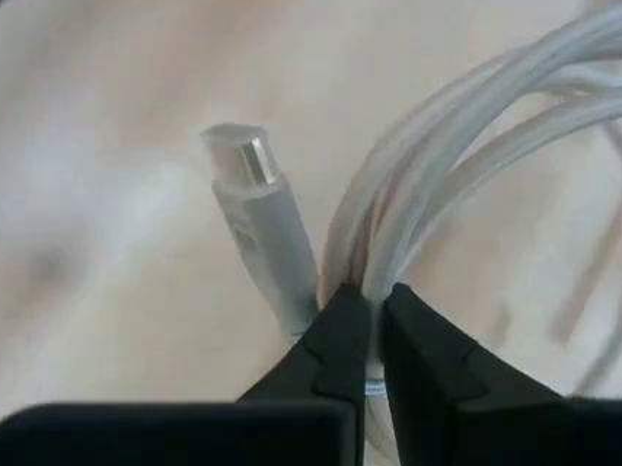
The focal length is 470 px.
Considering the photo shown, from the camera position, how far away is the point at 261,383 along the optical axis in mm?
64

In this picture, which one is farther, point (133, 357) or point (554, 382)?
point (554, 382)

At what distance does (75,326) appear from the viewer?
193mm

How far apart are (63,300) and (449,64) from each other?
0.672 ft

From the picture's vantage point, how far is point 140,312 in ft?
0.651

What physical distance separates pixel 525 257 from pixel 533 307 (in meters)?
0.027

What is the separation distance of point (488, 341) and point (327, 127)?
0.131 m

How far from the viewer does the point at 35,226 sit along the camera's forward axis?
19.1 centimetres

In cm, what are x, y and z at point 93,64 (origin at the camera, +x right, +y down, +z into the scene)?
(-8.9, -7.0, 19.7)

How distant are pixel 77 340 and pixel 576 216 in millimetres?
246

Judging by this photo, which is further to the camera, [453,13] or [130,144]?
[453,13]

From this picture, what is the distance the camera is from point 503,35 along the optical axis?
23.8 cm

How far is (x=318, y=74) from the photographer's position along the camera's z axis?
0.217 meters

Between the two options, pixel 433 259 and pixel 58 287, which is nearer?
pixel 58 287

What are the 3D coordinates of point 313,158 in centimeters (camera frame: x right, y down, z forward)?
(0.2, -3.4, 21.5)

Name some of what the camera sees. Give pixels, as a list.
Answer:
- white coil (364, 273)
- white coiled USB cable (546, 93)

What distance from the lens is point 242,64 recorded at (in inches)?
8.25

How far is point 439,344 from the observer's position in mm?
74
